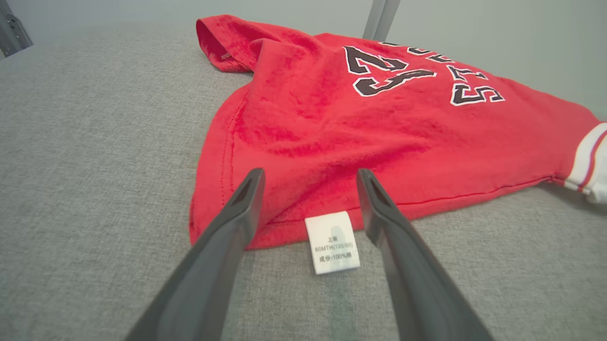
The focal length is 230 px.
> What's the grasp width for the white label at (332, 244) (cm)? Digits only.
2.5
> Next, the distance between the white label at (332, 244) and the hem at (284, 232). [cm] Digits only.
2.7
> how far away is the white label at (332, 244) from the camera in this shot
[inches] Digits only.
5.0
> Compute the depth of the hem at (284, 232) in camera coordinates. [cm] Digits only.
13.2
